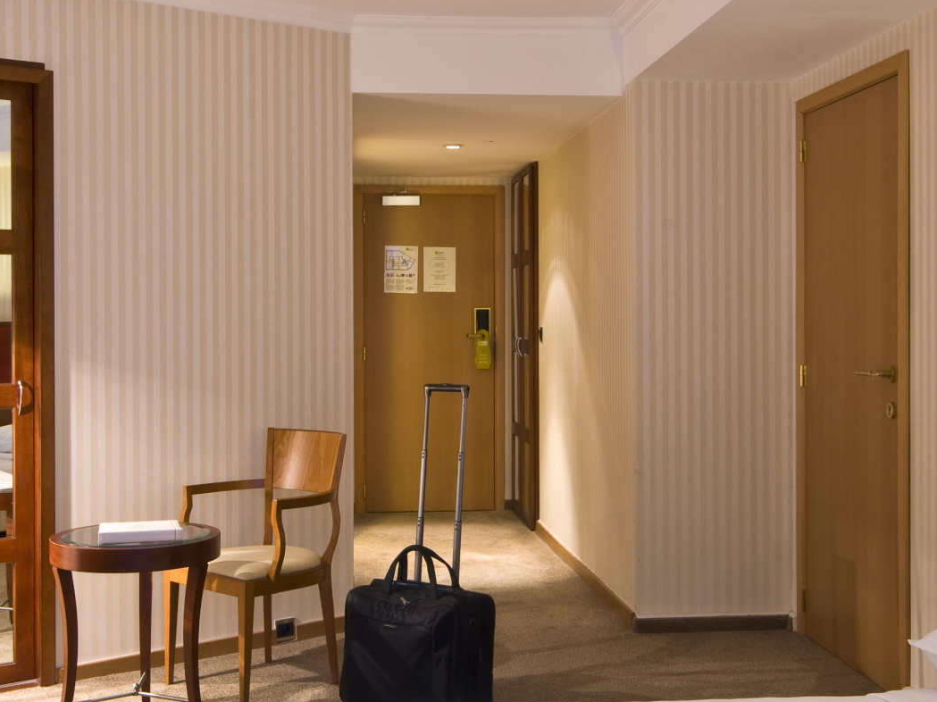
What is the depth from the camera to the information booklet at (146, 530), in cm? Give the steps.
Edge pixels: (98, 533), (182, 529)
Real span parallel to the image plane ≈ 24.9 cm
Apparent span = √((182 - 98)² + (533 - 529)²) = 84 px
Focal length ≈ 1240 px
Distance from the camera = focal length × real span / apparent span = 1240 × 24.9 / 84 = 367.6 cm
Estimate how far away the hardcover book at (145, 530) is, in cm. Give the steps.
Edge pixels: (97, 533), (182, 529)
Real span parallel to the image plane ≈ 25.0 cm
Apparent span = √((182 - 97)² + (533 - 529)²) = 85 px
Distance from the camera = focal length × real span / apparent span = 1240 × 25.0 / 85 = 364.7 cm
